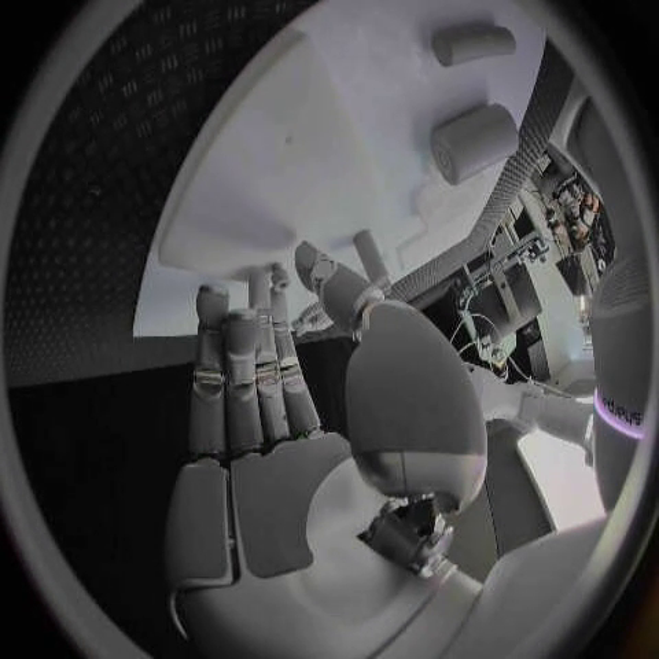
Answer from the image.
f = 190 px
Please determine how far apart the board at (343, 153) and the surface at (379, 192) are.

0.055 m

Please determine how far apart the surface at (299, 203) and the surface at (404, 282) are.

0.397 m

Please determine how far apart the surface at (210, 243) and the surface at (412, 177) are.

0.149 m

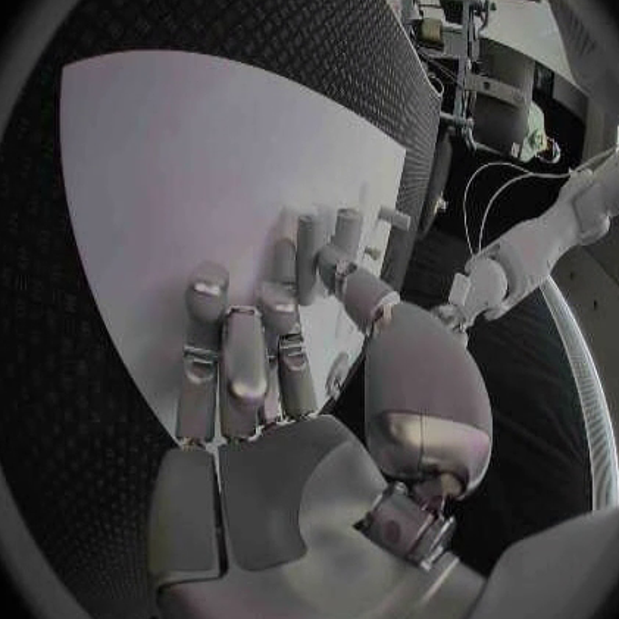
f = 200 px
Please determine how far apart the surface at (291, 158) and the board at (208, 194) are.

0.060 m

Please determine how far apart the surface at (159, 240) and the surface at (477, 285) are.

0.462 m

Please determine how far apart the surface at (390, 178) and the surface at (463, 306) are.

0.255 m

